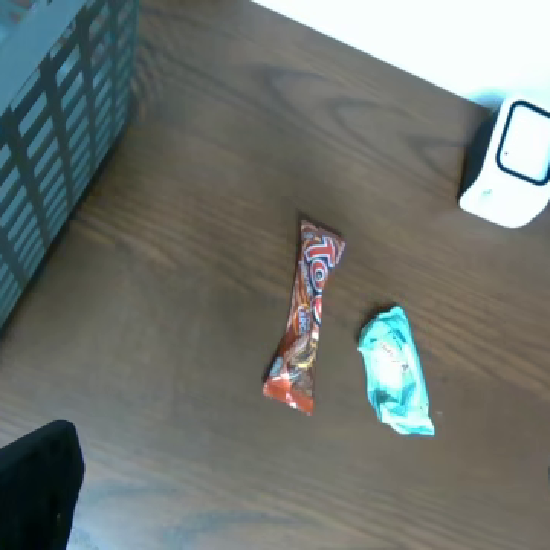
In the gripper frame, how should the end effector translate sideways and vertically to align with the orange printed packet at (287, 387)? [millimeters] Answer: left: 23 and down: 219
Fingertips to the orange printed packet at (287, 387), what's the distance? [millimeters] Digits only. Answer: 365
